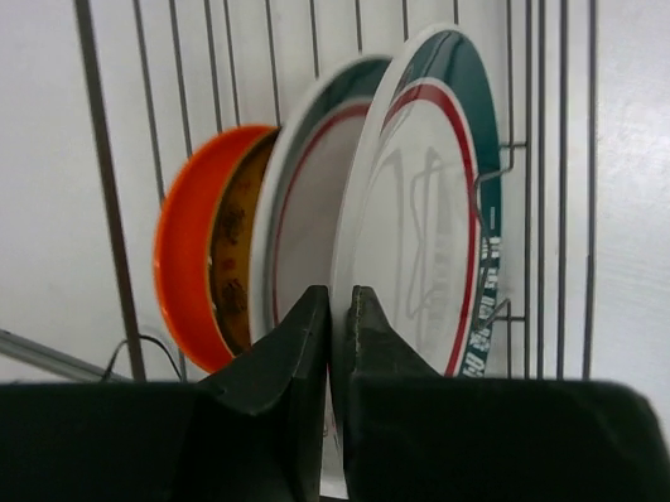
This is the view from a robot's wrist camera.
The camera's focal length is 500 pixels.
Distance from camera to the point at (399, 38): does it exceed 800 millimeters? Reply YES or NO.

NO

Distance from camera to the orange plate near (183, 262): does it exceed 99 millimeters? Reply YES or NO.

YES

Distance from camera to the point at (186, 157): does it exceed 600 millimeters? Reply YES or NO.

NO

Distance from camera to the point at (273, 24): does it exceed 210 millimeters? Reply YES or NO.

YES

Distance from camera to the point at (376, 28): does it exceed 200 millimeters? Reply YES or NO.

YES

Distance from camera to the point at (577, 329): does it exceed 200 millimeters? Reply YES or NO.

YES

